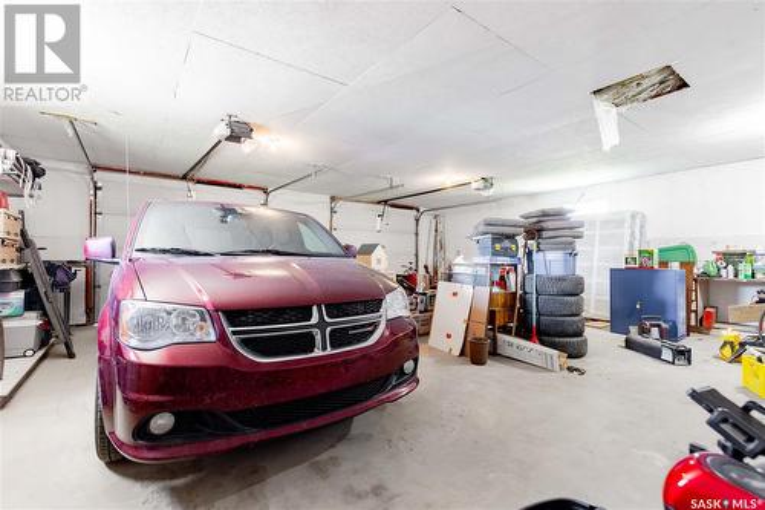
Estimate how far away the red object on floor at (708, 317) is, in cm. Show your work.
Edges: (710, 306), (707, 330)
Physical span ≈ 36.3 cm
Span in the image = √((710 - 707)² + (330 - 306)²) = 24 px
Focal length ≈ 340 px
Distance = focal length × physical span / span in the image = 340 × 36.3 / 24 = 514.2 cm
